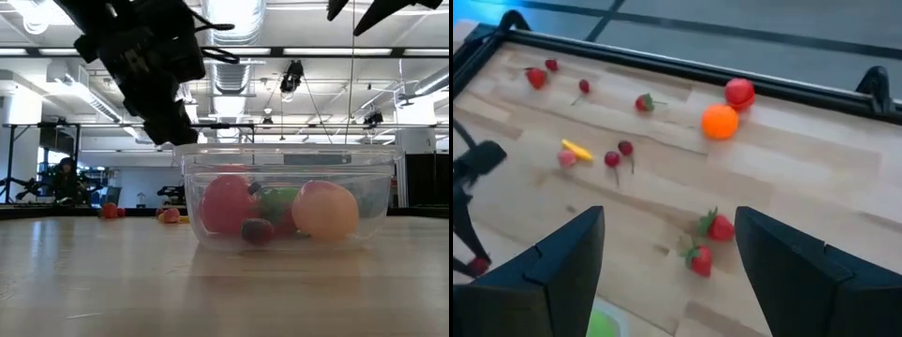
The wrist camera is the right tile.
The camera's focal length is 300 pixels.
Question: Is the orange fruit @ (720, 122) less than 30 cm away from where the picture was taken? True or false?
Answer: false

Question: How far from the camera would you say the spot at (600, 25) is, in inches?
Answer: Around 77.8 in.

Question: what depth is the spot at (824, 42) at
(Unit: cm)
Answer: Somewhere near 167.1 cm.

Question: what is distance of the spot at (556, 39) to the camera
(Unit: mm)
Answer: Somewhere near 592 mm.

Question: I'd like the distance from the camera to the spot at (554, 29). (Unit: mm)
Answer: The depth is 2027 mm.

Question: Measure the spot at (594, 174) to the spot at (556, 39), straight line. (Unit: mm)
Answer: About 327 mm, straight-line.

